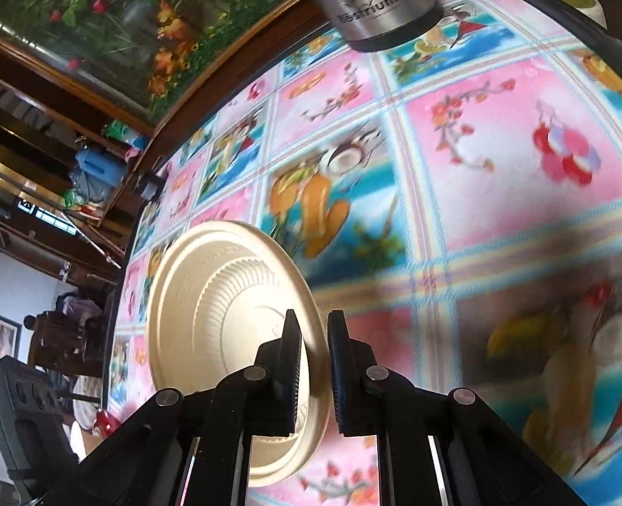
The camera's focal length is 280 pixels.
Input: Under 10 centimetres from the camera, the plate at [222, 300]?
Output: No
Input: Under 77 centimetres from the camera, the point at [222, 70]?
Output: No
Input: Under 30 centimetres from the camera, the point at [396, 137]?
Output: Yes
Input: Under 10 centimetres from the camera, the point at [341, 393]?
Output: Yes
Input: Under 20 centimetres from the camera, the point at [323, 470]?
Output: Yes
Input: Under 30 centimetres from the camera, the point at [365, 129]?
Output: Yes
